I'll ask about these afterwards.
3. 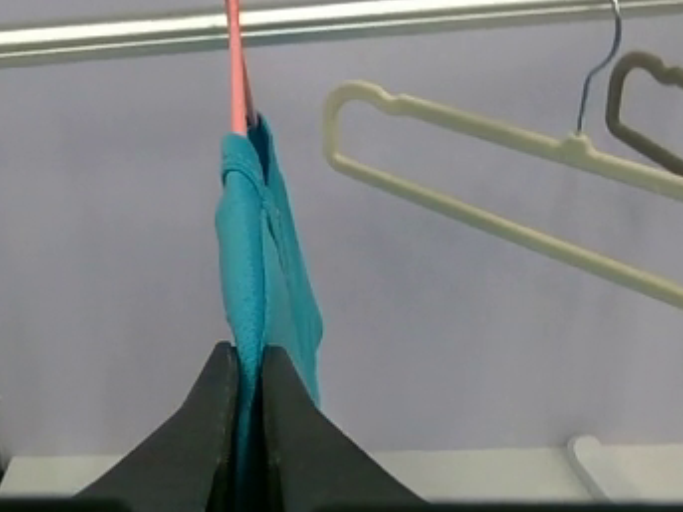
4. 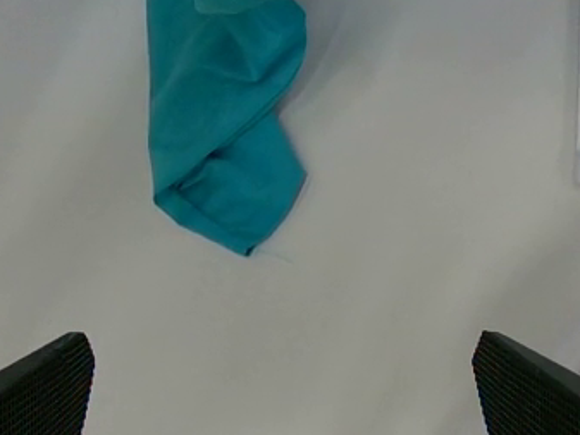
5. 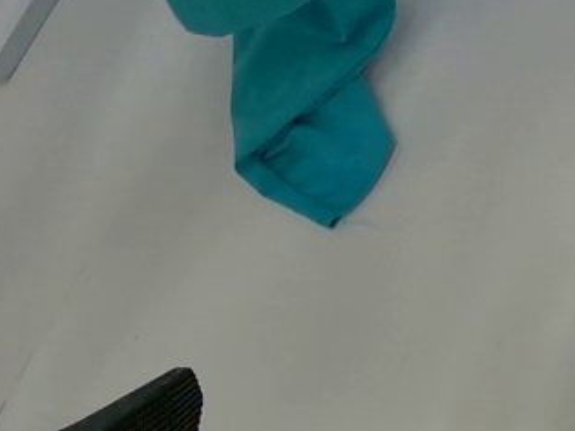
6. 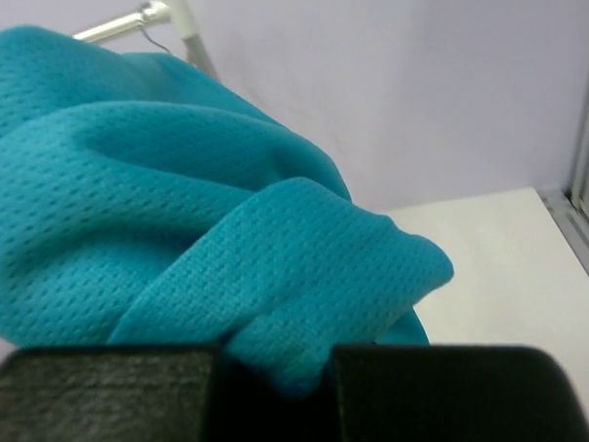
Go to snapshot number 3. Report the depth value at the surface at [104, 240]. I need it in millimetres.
The surface at [104, 240] sits about 682 millimetres away.
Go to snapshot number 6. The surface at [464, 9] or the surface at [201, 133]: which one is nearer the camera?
the surface at [201, 133]
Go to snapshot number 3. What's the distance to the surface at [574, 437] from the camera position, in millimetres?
The camera is 812 millimetres from the surface at [574, 437].
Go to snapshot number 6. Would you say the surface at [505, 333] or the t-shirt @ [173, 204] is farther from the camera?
The surface at [505, 333] is the more distant one.
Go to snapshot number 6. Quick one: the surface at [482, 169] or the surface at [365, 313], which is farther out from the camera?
The more distant is the surface at [482, 169].
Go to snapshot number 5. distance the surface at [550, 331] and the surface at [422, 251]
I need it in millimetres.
About 96 millimetres, straight-line.
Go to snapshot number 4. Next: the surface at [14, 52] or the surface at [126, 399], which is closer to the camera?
I'd say the surface at [126, 399].
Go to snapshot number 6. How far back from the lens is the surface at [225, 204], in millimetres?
Depth: 71 millimetres.
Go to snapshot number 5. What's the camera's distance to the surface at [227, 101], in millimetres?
Approximately 565 millimetres.
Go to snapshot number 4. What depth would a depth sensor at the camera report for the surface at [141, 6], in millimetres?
609 millimetres or so.
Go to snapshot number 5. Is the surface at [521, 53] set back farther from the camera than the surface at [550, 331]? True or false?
True.
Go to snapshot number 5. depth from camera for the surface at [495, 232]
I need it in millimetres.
Estimated at 425 millimetres.
